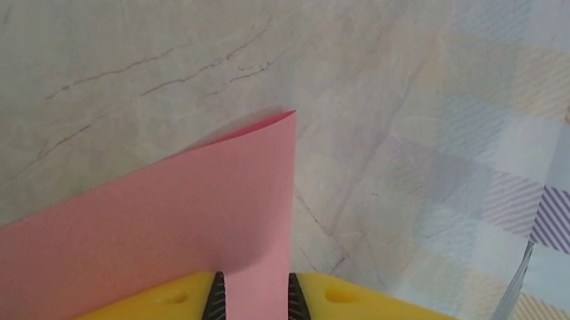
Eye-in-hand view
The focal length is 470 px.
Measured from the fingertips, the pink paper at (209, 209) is 0.8 in away.
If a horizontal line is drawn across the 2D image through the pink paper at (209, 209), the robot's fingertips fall below it.
